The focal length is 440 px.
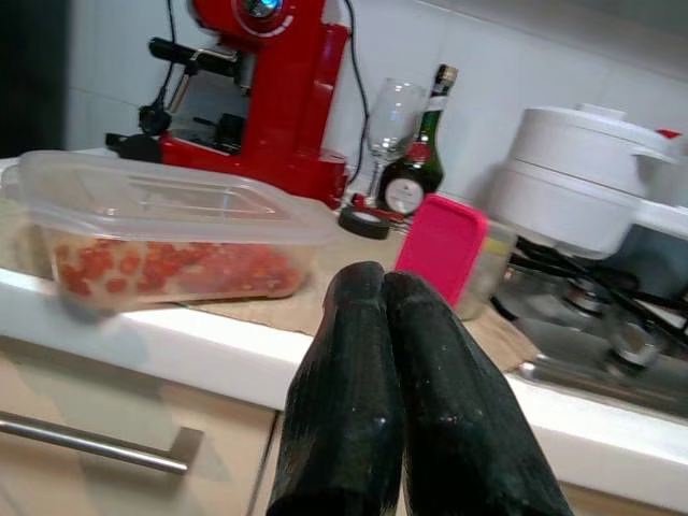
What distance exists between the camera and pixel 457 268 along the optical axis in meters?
0.322

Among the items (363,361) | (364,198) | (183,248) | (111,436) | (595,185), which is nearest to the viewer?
(363,361)

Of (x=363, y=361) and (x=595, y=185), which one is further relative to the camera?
(x=595, y=185)

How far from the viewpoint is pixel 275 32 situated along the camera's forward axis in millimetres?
533

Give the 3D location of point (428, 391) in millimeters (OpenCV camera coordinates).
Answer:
(12, 20, 61)

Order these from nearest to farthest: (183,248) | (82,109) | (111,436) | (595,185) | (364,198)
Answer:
1. (183,248)
2. (111,436)
3. (595,185)
4. (364,198)
5. (82,109)

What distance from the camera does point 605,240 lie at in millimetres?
563

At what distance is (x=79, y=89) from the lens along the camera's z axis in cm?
77.6

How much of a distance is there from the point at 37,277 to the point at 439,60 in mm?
675

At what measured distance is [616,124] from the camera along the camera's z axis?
0.522m

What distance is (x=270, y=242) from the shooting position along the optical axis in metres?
0.267

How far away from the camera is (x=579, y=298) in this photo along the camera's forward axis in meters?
0.463

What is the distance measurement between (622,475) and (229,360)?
0.817 feet

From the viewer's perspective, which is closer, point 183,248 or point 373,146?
point 183,248

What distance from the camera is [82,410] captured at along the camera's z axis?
0.275 metres

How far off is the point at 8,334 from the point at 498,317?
1.126 feet

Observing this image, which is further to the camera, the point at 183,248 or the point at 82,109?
the point at 82,109

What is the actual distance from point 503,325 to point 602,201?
30.2cm

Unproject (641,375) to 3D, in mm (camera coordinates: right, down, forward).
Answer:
(225, 94, 323)

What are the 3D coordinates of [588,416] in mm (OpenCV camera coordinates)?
(158, 107, 277)

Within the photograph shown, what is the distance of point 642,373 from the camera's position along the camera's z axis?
0.327 meters

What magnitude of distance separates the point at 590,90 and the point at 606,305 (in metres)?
0.467

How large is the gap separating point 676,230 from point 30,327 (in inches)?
26.71
